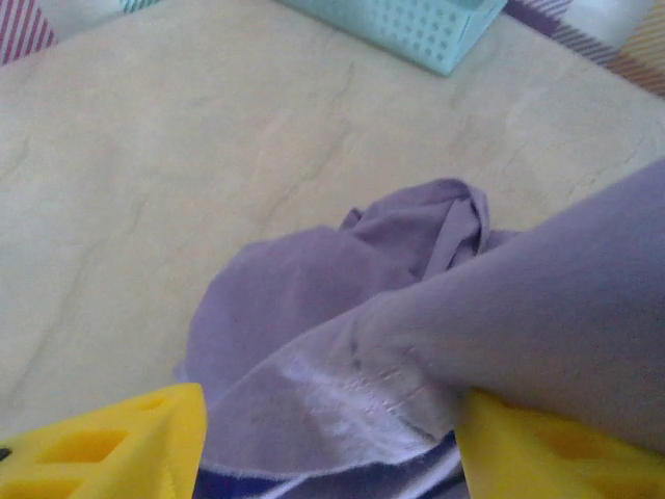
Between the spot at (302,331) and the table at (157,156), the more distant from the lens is the table at (157,156).
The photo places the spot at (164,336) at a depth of 306 mm.
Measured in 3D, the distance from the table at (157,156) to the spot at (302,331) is 240 mm.
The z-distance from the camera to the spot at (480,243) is 315 mm.
